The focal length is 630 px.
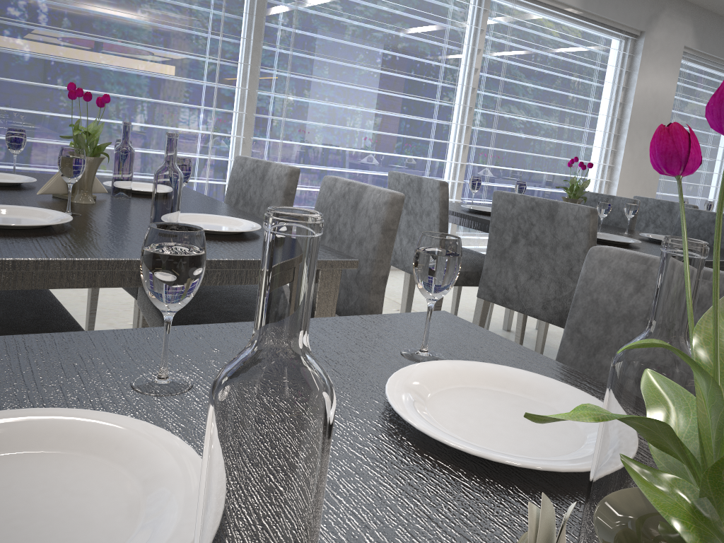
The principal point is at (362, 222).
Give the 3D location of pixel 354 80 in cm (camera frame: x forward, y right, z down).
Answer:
(414, -5, -94)

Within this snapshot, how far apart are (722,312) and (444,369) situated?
1.42 ft

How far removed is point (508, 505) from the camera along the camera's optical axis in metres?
0.42

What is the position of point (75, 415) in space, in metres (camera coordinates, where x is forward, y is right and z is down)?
(0.44, -0.20, 0.14)

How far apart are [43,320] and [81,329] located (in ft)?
0.22

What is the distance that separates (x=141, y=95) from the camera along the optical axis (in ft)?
11.2

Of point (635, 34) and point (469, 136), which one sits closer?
point (469, 136)

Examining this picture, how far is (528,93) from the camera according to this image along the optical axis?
505 cm

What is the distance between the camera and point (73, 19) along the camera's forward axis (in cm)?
318

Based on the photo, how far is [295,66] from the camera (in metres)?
3.89

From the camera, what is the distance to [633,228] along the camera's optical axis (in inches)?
114

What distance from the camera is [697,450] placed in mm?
230

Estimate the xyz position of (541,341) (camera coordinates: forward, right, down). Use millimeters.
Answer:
(2462, 706, 468)

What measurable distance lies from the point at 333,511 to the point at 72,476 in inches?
6.4

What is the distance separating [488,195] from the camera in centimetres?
501

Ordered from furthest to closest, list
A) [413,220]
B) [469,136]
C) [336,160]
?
[469,136] > [336,160] > [413,220]

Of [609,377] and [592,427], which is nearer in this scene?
[609,377]

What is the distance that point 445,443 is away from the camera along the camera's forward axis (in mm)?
470

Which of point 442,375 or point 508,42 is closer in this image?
point 442,375

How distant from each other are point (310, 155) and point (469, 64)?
4.74ft

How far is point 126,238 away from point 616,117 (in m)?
5.31

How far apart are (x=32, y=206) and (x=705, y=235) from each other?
246 cm

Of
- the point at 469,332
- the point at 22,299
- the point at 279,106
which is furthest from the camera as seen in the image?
the point at 279,106
